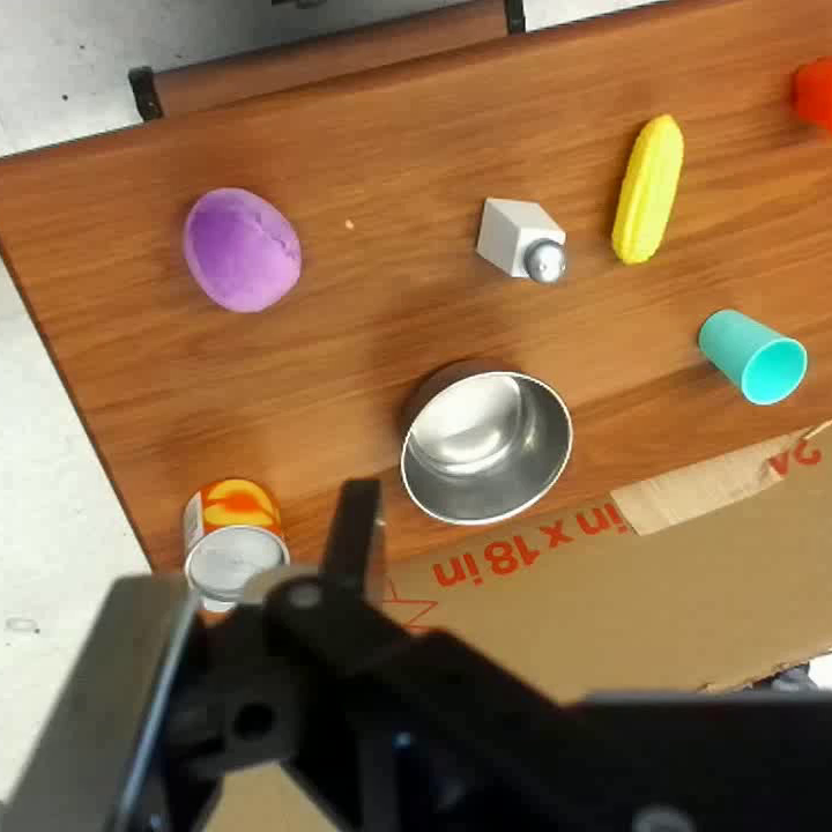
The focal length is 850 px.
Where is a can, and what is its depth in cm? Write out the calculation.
Pixel: (231, 518)
Edge pixels: (185, 563), (279, 516)
Size in pixels = √((279 − 185)² + (563 − 516)²) = 105 px
Real size ≈ 6.5 cm
Depth = focal length × real size / size in pixels = 850 × 6.5 / 105 = 52.6 cm
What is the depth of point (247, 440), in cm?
56.0
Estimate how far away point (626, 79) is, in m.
0.501
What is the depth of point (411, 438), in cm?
58.6
